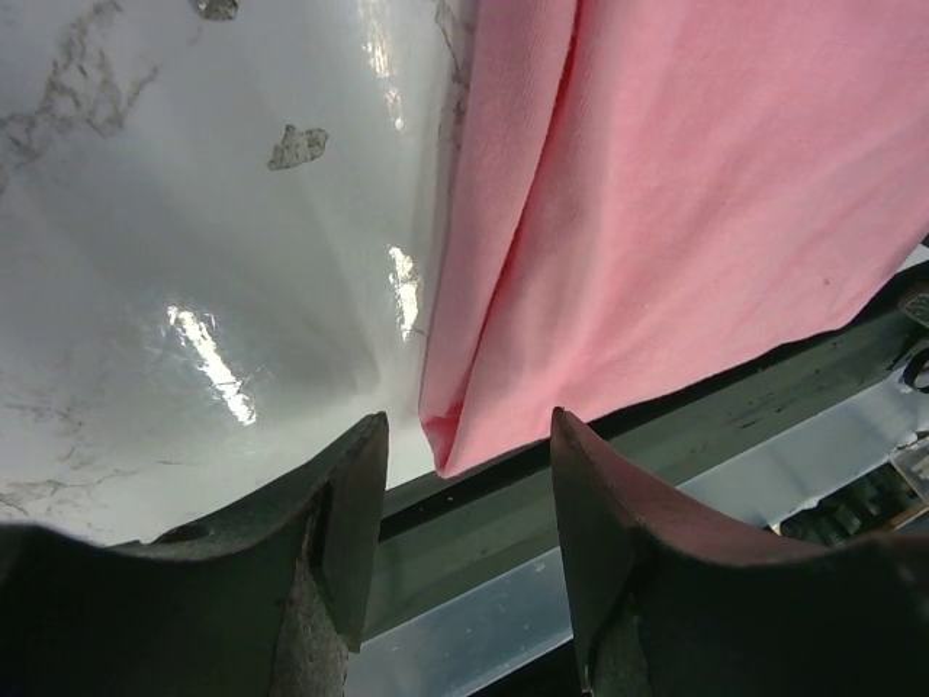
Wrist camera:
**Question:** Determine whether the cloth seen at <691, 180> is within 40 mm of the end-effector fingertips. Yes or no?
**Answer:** No

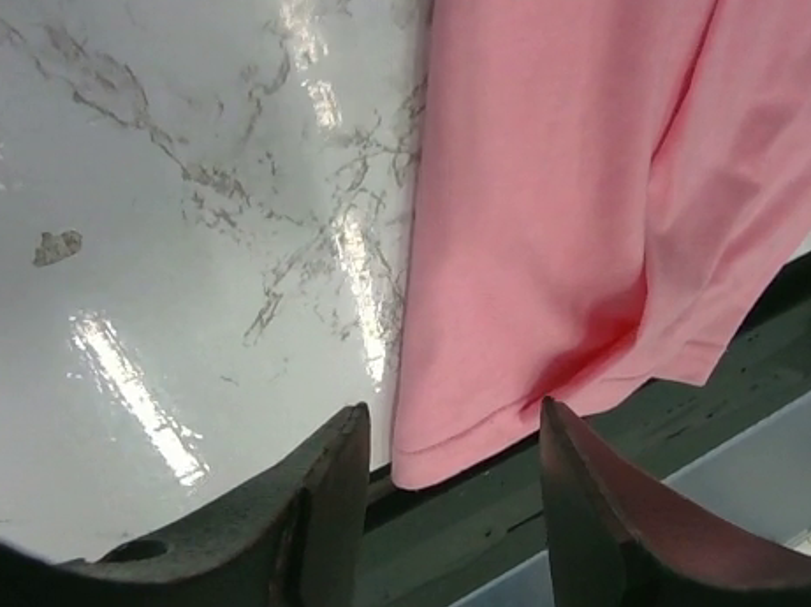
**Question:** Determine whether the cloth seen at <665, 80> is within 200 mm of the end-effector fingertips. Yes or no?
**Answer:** Yes

